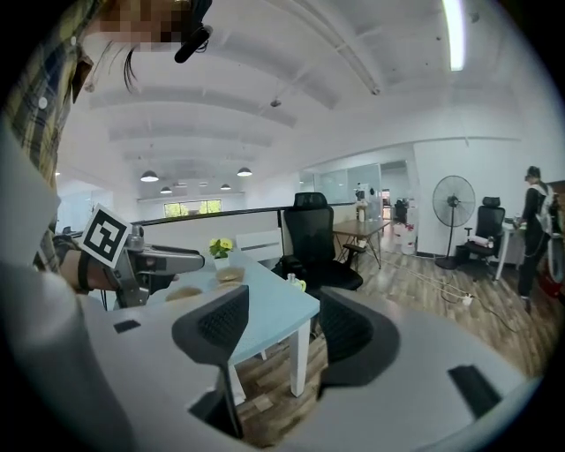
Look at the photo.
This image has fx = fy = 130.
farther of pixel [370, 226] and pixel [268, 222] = pixel [370, 226]
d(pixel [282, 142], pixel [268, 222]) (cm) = 402
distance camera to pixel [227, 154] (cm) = 446
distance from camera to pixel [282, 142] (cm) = 412
